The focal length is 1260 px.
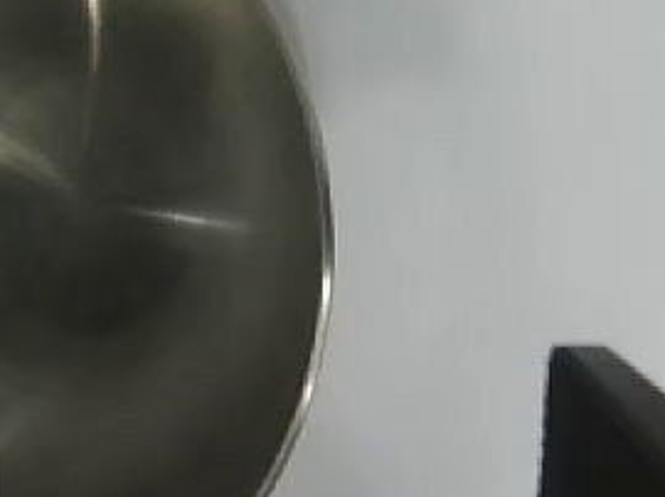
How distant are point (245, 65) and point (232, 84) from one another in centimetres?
1.3

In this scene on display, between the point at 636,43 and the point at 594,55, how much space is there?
0.01 meters

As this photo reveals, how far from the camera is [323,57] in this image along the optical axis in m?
0.35

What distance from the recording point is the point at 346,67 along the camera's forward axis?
353mm

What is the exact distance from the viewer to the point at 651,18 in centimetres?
33.6

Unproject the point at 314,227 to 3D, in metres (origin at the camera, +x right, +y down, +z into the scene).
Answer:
(-0.004, -0.005, 0.287)

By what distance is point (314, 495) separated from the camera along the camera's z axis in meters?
0.36

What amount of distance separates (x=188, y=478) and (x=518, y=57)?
14.1cm

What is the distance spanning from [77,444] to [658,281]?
0.16 meters

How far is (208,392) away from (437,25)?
0.12m

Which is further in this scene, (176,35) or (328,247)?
(176,35)

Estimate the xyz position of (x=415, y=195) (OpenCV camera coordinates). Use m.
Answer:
(0.023, -0.015, 0.351)

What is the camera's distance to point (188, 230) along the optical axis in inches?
14.09

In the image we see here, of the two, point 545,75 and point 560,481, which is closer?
point 560,481

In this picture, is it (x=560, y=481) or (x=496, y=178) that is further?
(x=496, y=178)

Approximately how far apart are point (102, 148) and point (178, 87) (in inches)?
1.17

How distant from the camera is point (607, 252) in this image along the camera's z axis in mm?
342

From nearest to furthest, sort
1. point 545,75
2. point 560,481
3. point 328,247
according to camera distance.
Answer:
1. point 560,481
2. point 328,247
3. point 545,75

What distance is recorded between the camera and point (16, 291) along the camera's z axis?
0.37 meters

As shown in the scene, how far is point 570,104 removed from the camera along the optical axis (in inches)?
13.44

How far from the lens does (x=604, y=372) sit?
11.4cm

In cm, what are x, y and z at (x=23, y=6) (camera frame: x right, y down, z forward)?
(-8.9, -7.0, 35.6)

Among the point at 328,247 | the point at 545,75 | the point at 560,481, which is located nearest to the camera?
the point at 560,481
